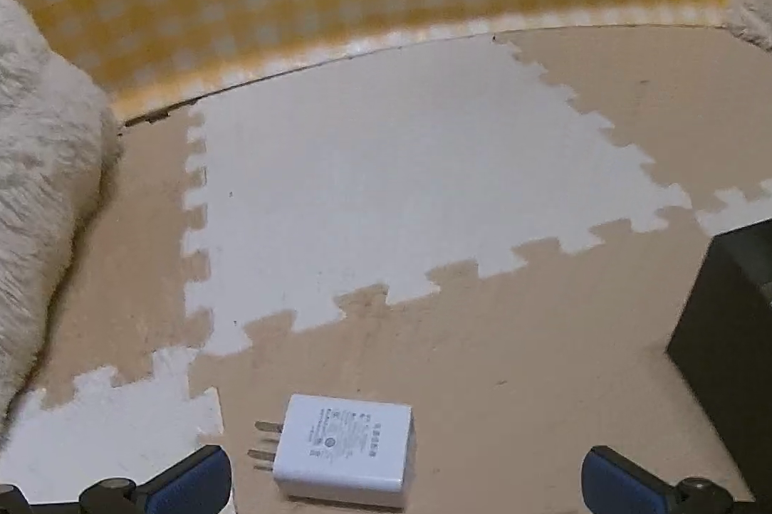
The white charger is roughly 4.7 cm across.
